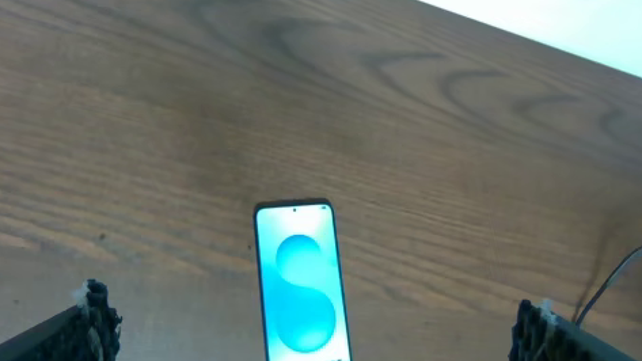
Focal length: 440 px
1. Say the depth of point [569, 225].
51.7 cm.
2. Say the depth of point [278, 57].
45.2 cm.
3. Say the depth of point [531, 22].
54.6 cm.
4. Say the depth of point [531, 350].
9.7 cm.
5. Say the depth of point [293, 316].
38.6 cm.
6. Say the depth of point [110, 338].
9.9 cm.
